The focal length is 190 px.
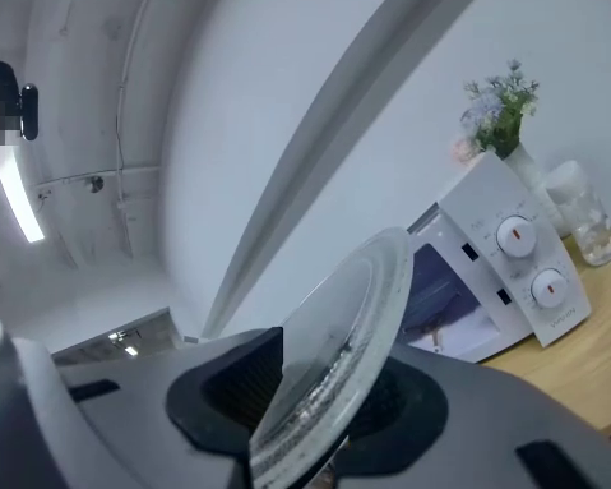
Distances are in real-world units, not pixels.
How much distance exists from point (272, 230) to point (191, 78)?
1.33 metres

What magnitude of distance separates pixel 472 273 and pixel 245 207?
93.4 centimetres

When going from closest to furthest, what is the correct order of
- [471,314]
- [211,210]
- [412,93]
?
[471,314], [412,93], [211,210]

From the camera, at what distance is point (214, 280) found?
1.42m

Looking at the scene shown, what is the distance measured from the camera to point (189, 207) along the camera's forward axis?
1422 mm

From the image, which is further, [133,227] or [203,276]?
[133,227]

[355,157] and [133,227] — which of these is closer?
[355,157]

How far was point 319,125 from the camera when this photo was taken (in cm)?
70.0

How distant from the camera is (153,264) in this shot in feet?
8.81

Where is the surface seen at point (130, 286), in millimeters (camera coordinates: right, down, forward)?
(-2626, 644, 2288)

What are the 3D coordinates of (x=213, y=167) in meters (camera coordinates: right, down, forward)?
(-0.559, -0.463, 1.059)

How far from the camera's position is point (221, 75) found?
0.83 meters

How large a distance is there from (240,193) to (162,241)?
2.16 meters

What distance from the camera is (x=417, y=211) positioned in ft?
2.01

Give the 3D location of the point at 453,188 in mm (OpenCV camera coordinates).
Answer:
(151, -57, 163)

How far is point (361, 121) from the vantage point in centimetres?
64.5

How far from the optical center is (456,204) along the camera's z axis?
167 mm

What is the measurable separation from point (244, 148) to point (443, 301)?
3.189 ft

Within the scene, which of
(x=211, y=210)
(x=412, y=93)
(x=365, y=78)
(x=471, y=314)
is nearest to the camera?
(x=471, y=314)

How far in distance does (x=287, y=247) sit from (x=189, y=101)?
1.33 metres

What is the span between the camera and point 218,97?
2.910 feet

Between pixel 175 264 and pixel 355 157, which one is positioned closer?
pixel 355 157

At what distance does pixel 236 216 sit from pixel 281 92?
0.64m
